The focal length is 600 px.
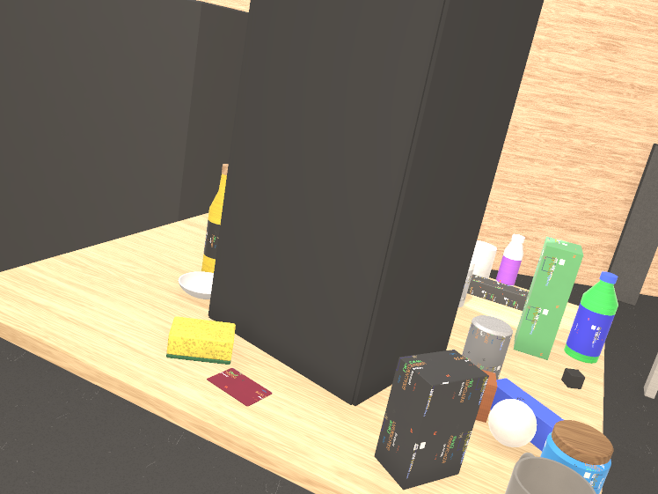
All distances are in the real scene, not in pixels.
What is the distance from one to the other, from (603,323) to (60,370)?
64.42 inches

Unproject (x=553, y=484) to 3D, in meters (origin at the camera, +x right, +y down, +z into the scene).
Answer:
(0.267, 0.283, 0.713)

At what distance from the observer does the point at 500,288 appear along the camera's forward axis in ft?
4.573

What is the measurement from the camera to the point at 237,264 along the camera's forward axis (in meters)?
0.999

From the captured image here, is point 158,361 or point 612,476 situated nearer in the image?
point 158,361

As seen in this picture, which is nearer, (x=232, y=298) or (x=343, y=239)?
(x=343, y=239)

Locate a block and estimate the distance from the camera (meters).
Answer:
(573, 379), 1.062 meters

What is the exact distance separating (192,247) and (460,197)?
2.273 ft

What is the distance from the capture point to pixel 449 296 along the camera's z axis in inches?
40.44

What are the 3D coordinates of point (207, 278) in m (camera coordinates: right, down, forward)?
(-0.243, 0.063, 1.189)

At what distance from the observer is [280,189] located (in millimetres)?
915

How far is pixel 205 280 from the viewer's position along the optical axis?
1187 mm

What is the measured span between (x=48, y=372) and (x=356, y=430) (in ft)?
4.759

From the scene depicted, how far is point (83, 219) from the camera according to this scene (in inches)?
70.72

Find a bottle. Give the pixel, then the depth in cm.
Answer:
(593,320), 115.7 cm

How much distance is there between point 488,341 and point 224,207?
480mm

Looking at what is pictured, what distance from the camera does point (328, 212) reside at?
86.2 centimetres

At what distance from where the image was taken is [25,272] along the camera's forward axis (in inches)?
43.19

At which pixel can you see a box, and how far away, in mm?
(497, 292), 1396 mm

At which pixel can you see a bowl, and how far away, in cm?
(197,283), 117.6 cm

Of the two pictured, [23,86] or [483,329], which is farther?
[23,86]
